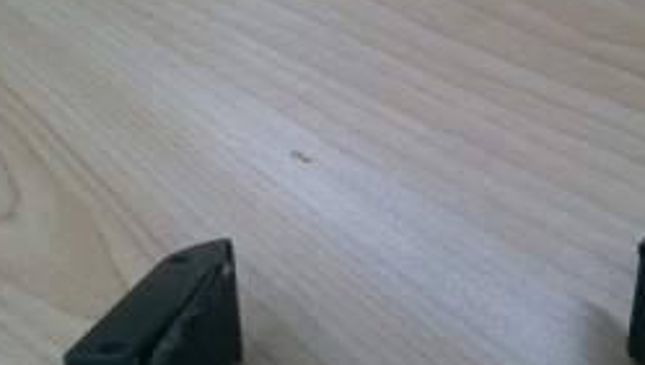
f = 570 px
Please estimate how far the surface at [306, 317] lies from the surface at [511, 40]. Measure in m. approximately 0.089 m
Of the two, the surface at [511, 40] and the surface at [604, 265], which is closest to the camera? the surface at [604, 265]
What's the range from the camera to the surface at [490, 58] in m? approximately 0.140 m
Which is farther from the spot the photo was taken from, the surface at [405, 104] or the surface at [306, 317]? the surface at [405, 104]
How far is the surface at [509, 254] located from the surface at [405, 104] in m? approximately 0.045 m
